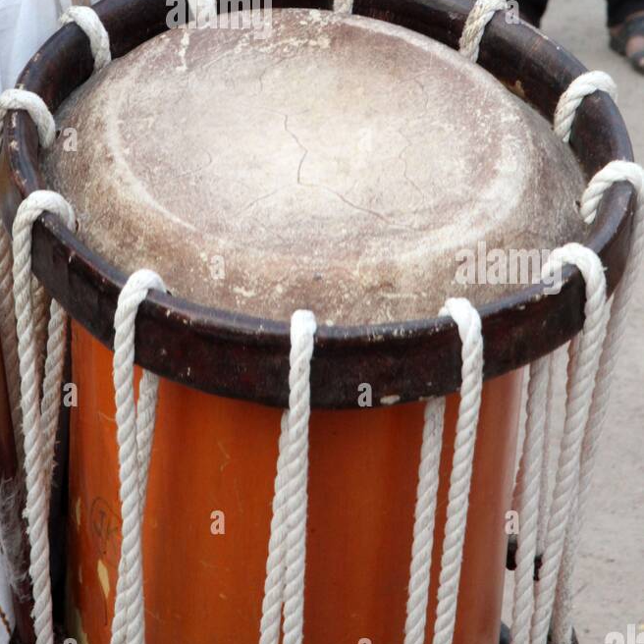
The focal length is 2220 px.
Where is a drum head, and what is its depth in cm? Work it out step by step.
Position in the image: (315, 170)
Endpoints: (57, 145), (577, 194)
Size in the image = √((577 - 57)² + (194 - 145)²) = 522 px
Real size ≈ 25.1 cm
Depth = focal length × real size / size in the image = 2220 × 25.1 / 522 = 106.7 cm
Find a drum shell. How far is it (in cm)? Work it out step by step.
Position in the image: (238, 517)
Endpoints: (70, 509), (508, 530)
Size in the image = √((508 - 70)² + (530 - 509)²) = 439 px
Real size ≈ 21.1 cm
Depth = focal length × real size / size in the image = 2220 × 21.1 / 439 = 106.7 cm
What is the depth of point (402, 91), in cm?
111.4
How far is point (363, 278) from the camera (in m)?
1.010
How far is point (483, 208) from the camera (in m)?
1.043
